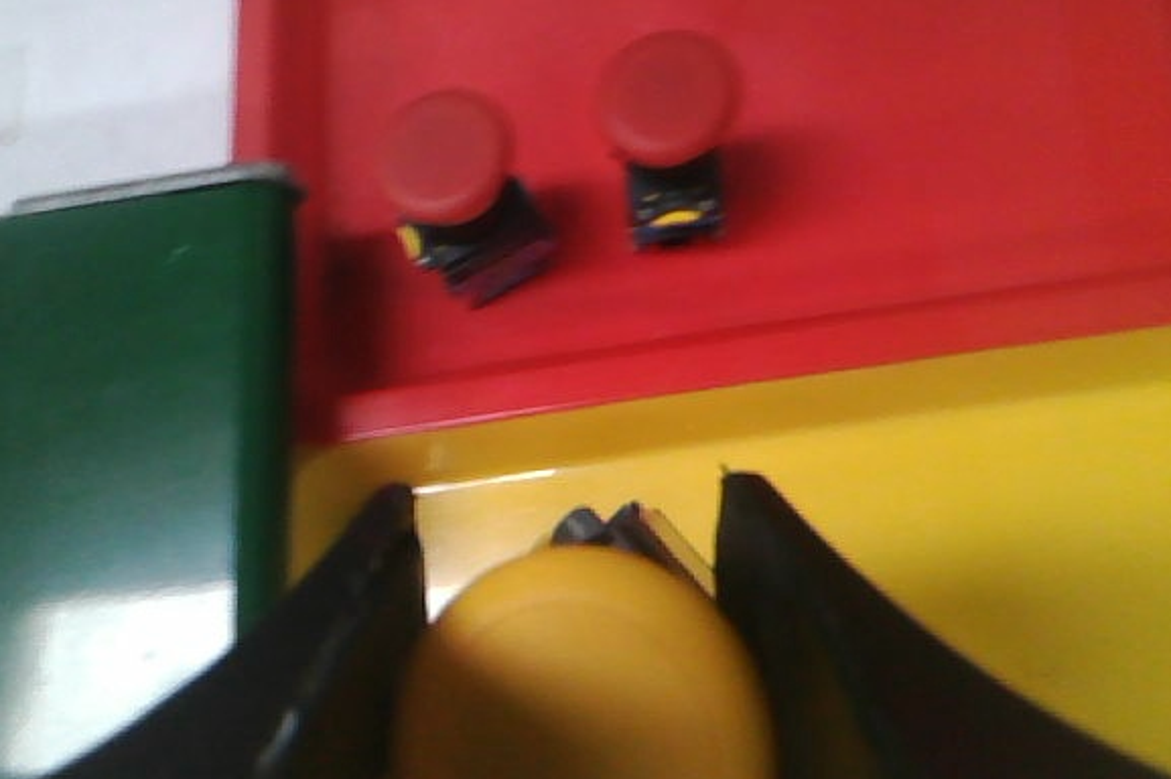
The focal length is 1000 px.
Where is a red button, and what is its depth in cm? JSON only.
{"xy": [670, 90], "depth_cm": 26.8}
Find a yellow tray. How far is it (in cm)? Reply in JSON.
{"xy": [1021, 491], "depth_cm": 29.5}
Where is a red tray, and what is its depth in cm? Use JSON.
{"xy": [962, 13], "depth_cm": 34.9}
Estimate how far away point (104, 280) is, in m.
0.28
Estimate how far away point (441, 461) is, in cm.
30.7
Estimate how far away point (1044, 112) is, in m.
0.33
